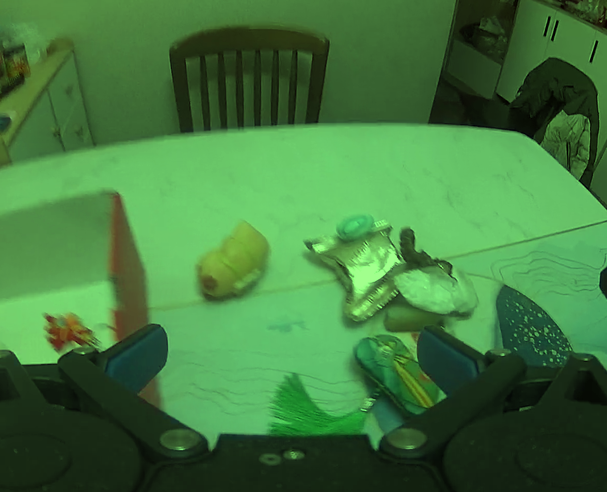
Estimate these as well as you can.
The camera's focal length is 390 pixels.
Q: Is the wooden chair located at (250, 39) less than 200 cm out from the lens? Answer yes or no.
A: yes
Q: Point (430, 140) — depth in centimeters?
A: I'd estimate 61.6 cm.
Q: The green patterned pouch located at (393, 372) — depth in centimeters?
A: It's 28.6 cm away.
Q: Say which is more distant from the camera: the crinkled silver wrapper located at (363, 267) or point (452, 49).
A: Point (452, 49) is further away.
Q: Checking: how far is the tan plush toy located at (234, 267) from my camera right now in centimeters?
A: It's roughly 34.6 cm from the lens.
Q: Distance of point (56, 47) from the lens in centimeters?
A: 84.0 cm.
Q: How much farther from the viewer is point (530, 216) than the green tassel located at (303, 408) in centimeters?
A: The gap is 20.3 cm.
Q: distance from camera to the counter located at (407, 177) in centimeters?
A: Approximately 53.2 cm.
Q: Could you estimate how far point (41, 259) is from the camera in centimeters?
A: It's roughly 31.4 cm from the lens.
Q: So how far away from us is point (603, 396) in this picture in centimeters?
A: It's 6.3 cm away.
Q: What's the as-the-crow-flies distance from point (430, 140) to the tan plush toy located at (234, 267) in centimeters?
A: Around 43.7 cm, point to point.
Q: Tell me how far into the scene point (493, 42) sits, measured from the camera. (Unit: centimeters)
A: It's about 227.7 cm away.
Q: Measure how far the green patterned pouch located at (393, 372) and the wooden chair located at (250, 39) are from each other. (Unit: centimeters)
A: They're about 101.5 cm apart.
